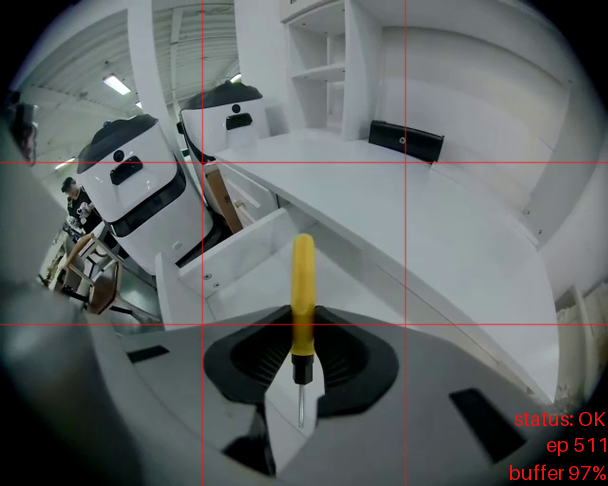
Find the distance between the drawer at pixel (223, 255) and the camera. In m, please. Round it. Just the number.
0.21
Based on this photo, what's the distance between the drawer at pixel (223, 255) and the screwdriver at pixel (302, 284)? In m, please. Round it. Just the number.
0.16
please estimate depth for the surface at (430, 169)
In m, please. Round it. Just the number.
0.30
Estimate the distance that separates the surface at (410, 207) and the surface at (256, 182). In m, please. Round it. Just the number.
0.28
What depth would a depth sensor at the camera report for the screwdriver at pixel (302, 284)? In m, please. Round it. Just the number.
0.11
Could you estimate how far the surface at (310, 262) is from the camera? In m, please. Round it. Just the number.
0.11
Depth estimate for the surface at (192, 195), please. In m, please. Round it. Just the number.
0.70
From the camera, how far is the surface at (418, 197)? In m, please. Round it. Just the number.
0.20
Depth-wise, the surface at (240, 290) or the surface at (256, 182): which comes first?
surface at (240, 290)
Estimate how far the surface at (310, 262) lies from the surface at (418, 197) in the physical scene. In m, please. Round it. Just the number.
0.22
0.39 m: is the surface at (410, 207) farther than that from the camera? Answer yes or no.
No
